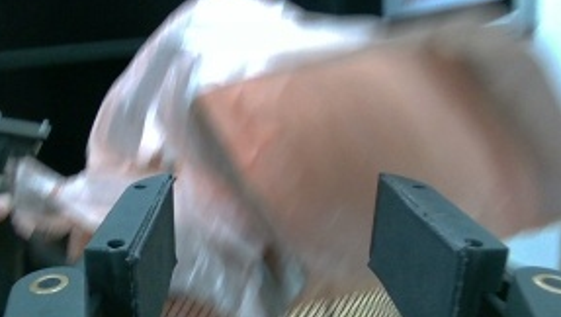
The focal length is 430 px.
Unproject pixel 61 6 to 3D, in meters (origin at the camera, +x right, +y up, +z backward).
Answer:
(-0.663, 0.460, -1.245)

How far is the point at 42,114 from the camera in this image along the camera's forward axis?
1.261 m

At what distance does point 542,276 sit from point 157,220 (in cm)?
7.0

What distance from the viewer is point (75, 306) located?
6.1 centimetres

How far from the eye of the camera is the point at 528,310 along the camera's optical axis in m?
0.065

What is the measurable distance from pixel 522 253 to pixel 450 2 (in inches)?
37.81

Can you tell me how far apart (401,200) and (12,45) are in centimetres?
139.5

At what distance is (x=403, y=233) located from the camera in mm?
97

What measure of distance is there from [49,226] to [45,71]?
1.122 meters

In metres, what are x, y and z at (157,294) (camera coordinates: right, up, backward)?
(-0.026, -0.029, -0.087)

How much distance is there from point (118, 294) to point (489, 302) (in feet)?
0.211

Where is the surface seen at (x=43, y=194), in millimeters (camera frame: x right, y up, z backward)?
(-186, -28, -316)

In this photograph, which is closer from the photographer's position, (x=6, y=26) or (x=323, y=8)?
(x=6, y=26)

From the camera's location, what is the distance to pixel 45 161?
4.252 feet

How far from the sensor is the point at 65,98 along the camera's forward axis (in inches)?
50.81

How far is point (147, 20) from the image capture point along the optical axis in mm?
1400

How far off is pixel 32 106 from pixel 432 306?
4.644ft

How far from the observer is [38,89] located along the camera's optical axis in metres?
1.242

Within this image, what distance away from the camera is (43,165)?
129.5 cm
